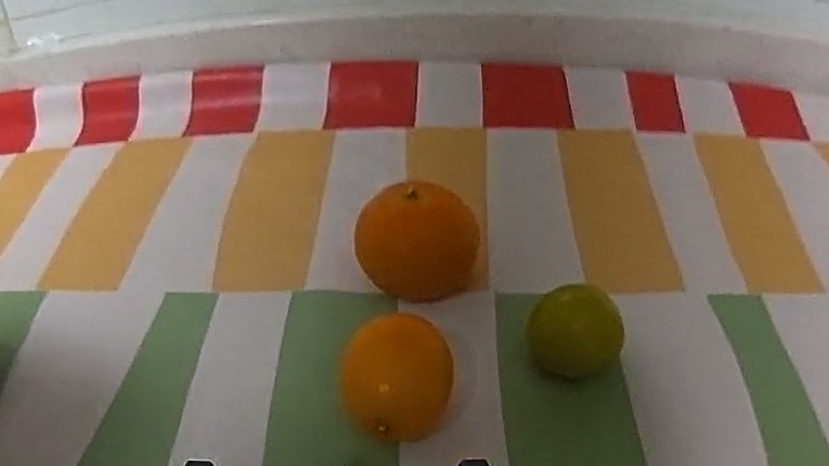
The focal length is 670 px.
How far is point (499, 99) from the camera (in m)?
0.31
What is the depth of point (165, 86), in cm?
33.1
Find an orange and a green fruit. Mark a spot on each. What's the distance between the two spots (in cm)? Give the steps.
Orange: pixel (393, 373), depth ≈ 17.5 cm
Green fruit: pixel (574, 328), depth ≈ 18.5 cm
Gap across the image ≈ 5.5 cm
Depth gap = 18.5 - 17.5 = 1.0 cm
Total distance = sqrt(gap across the image^2 + depth gap^2) = sqrt(5.5^2 + 1.0^2) = 5.6 cm
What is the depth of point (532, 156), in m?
0.28
